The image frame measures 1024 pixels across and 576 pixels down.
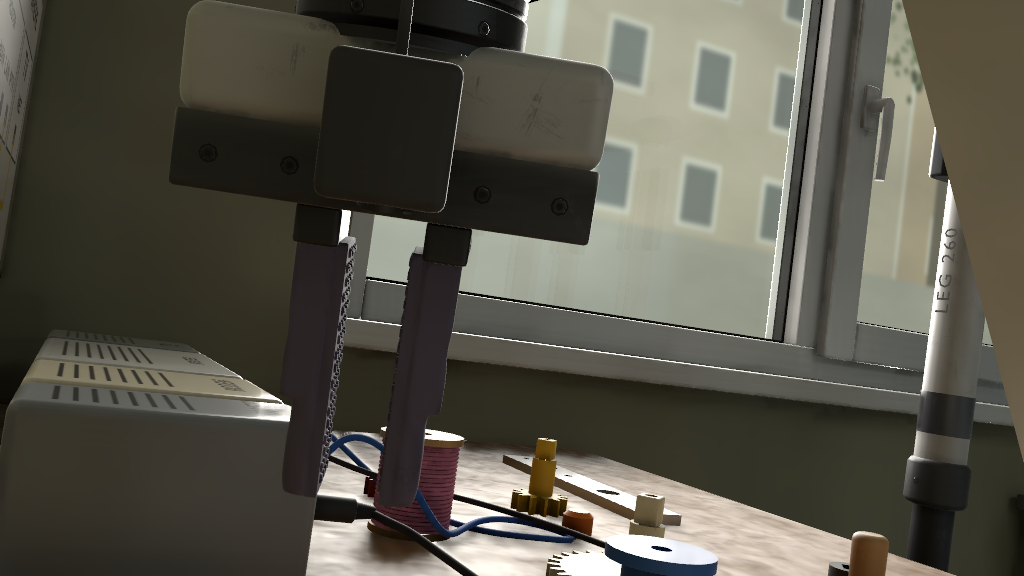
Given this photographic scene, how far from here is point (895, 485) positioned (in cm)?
137.6

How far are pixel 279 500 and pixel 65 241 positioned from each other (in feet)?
2.06

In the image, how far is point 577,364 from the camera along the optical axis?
1063 millimetres

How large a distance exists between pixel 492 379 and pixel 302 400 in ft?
2.73

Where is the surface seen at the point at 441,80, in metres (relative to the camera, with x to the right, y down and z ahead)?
(-0.017, -0.049, 0.211)

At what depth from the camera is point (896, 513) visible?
137.7 centimetres

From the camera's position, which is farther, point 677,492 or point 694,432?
point 694,432

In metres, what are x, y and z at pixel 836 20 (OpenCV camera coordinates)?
(0.515, -0.425, 1.431)

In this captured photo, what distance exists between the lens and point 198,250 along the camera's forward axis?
0.94 m

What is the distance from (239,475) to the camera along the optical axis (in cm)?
36.3

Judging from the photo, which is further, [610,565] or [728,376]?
[728,376]

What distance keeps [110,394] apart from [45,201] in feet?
1.91

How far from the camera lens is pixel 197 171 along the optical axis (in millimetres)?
232

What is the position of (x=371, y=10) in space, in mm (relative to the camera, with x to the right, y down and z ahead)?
(-35, -68, 222)

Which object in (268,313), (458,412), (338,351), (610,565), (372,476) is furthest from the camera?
(458,412)

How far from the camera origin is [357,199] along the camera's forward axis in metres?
0.21

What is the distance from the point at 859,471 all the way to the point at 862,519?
0.07 meters

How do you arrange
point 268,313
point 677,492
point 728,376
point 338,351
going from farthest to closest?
1. point 728,376
2. point 268,313
3. point 677,492
4. point 338,351

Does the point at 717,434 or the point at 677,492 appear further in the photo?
the point at 717,434

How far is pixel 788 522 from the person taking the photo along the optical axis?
752 mm

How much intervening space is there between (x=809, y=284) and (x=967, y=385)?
1.818 ft

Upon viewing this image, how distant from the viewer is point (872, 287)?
377.0cm

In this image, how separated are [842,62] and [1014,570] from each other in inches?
34.88
